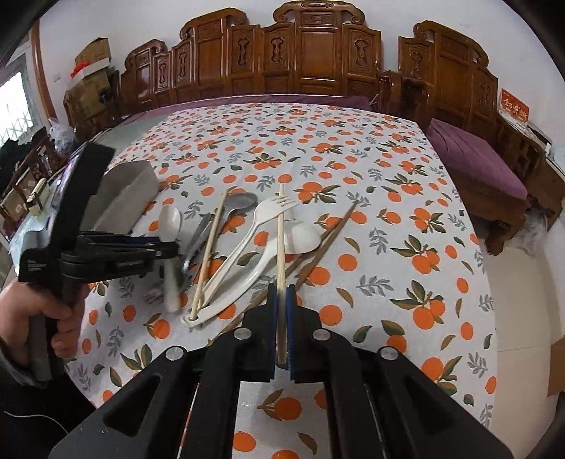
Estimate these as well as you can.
Taking depth into account, what's the distance between pixel (416, 99) and pixel (150, 100) in inches?

73.0 in

Could you tell me how far apart pixel (267, 234) and pixel (262, 394) really are in inches?

6.7 in

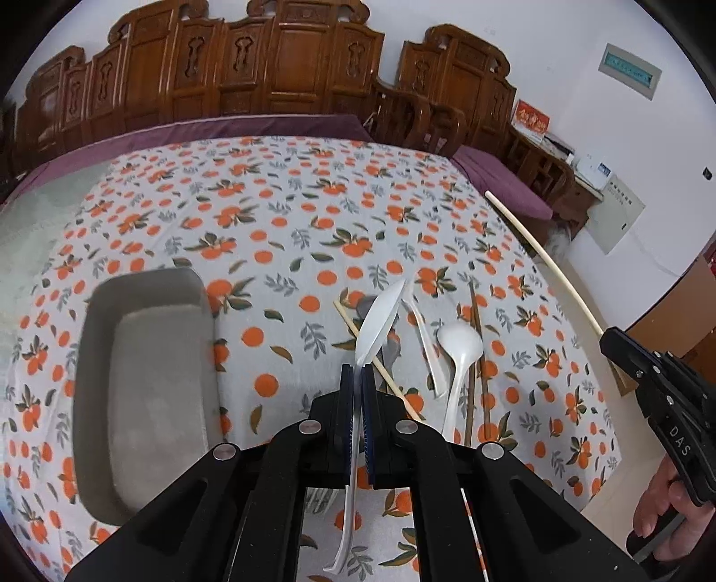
Taking depth into account, what's the distance between the grey tray at pixel (138, 384) and the white fork at pixel (425, 340) in inches?

11.4 in

Could you tell me how far apart the table at pixel (313, 215) and pixel (178, 376) really are in inches?

10.5 in

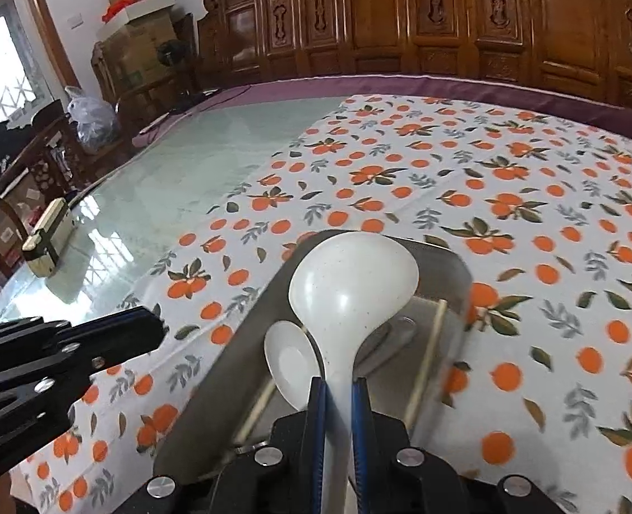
Taking depth into account, what's the distance between the white ladle at pixel (354, 285) and pixel (384, 217) in inches?

8.3 in

Could you tell me how far apart the white spoon at pixel (289, 361) and the grey metal tray at pixel (205, 420) really are in inches?

2.6 in

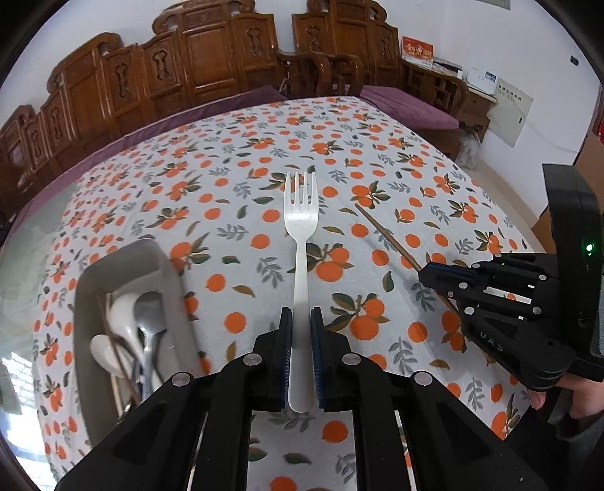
Taking depth into account, what's the distance between pixel (444, 166) and pixel (201, 215) in inches?

17.2 in

Could you tell me how far apart pixel (340, 266) and pixel (224, 114) really are in inches?

20.7 in

